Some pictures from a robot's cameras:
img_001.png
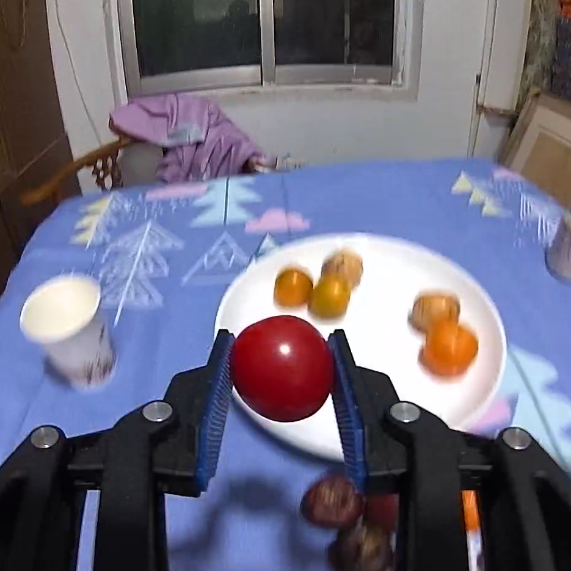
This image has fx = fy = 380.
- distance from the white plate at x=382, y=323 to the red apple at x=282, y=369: 0.267 m.
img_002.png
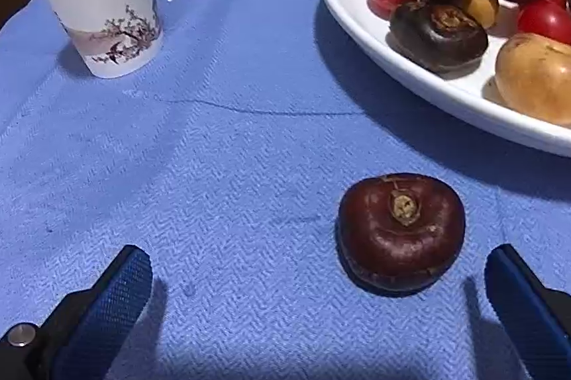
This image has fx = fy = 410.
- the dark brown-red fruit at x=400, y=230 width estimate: 0.041 m.
